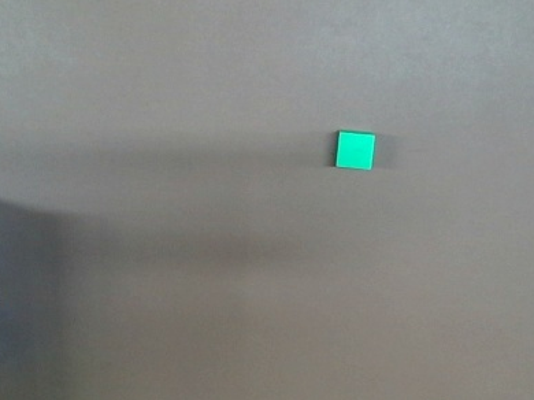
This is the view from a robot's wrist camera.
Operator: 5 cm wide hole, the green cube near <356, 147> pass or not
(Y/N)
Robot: Y.
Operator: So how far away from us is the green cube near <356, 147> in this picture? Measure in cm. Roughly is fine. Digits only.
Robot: 53
